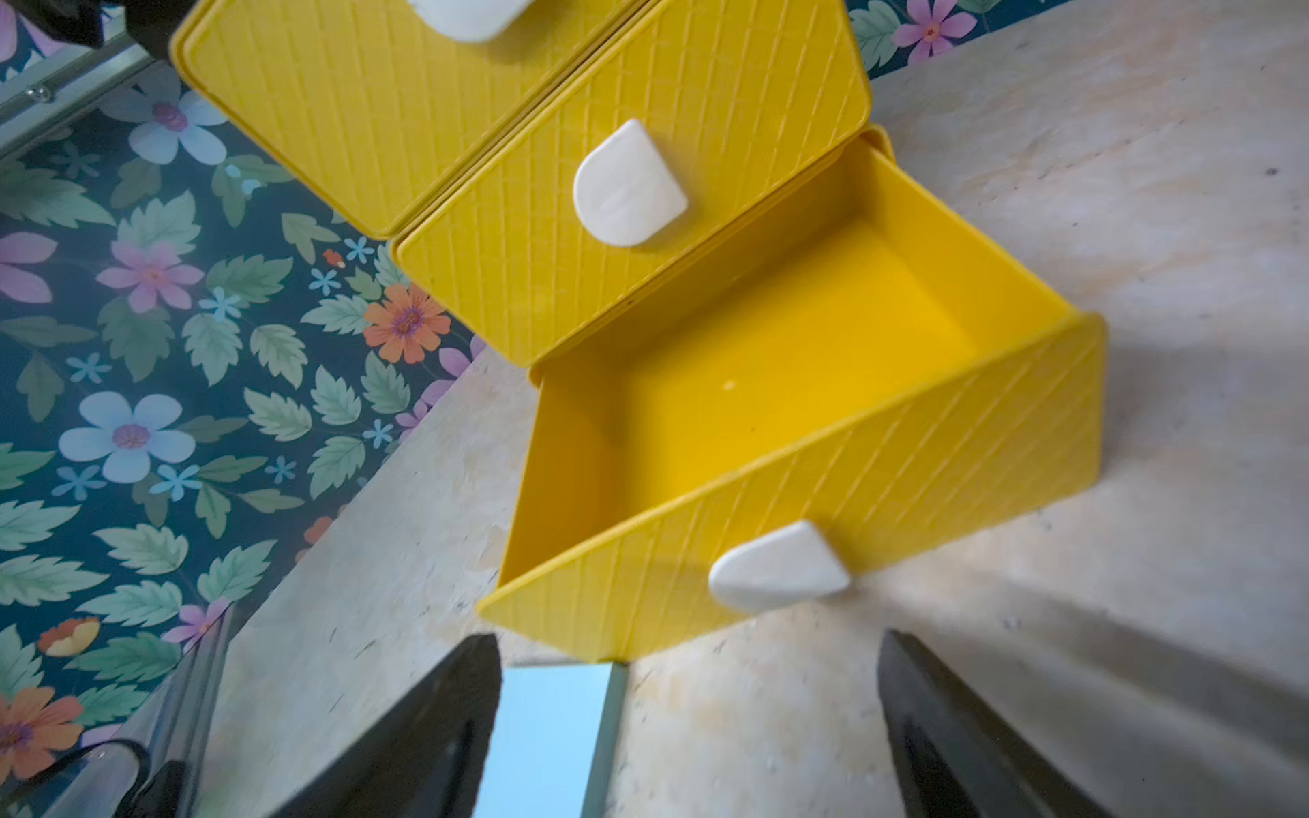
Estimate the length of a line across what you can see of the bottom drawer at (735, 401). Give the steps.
Physical span ≈ 18.0 cm
Opposite edges: (522, 484), (1043, 284)
Span in the image = √((1043 - 522)² + (484 - 284)²) = 558 px
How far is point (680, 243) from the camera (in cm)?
18.9
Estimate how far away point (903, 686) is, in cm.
8.8
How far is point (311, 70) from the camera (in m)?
0.15
